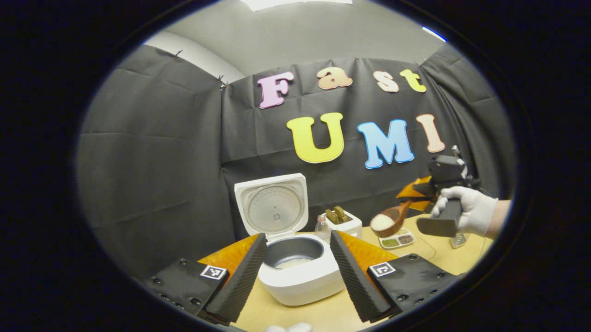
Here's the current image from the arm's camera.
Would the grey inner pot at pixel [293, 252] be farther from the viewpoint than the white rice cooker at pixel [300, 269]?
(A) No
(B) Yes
B
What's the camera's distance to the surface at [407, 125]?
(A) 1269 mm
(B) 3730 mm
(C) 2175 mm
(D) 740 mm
D
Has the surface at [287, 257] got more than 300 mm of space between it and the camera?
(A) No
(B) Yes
B
